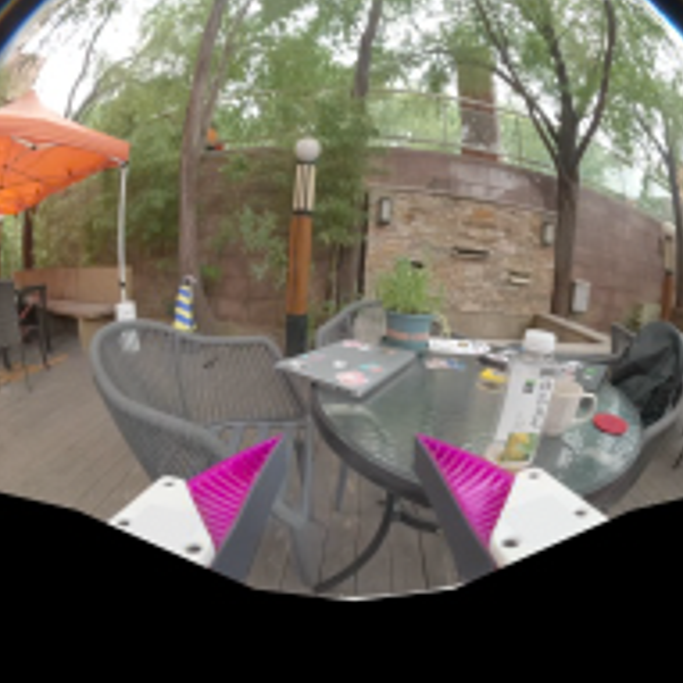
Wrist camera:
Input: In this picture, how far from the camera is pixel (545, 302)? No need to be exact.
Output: 316cm
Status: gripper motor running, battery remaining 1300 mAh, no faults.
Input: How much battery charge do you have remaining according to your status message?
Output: 1300 mAh
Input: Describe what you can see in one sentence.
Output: Your two gripper fingers with bright pink inner pads point toward a round glass table on an outdoor wooden deck, holding a laptop, a potted plant, a bottle and a mug, with woven chairs, trees and a wall around it.
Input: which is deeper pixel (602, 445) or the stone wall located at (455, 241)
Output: the stone wall located at (455, 241)
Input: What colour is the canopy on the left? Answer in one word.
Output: Orange
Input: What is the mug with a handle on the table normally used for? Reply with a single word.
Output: Drinking
